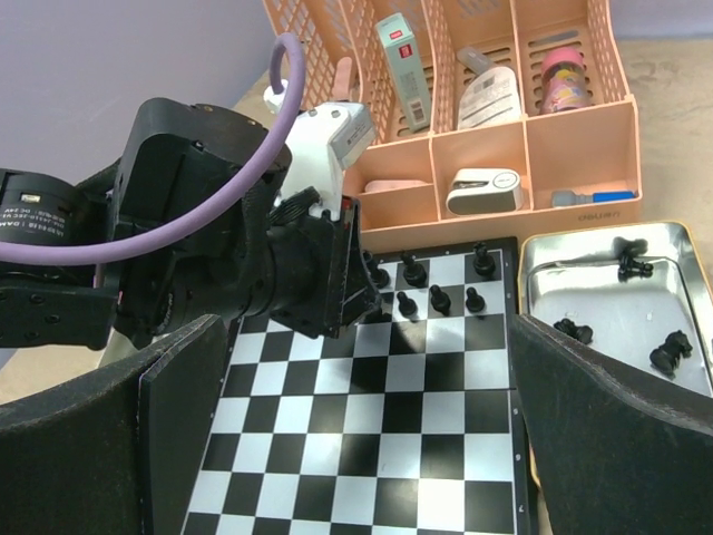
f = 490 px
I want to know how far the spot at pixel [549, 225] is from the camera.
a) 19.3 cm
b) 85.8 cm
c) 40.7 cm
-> c) 40.7 cm
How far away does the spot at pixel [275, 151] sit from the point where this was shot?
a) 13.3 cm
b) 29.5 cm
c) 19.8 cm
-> c) 19.8 cm
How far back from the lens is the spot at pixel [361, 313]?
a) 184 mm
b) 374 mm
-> b) 374 mm
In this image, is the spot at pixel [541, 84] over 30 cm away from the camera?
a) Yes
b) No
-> a) Yes
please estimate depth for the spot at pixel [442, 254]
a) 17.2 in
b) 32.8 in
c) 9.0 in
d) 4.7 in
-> a) 17.2 in
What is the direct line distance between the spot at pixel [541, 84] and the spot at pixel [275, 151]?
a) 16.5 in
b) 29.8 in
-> a) 16.5 in
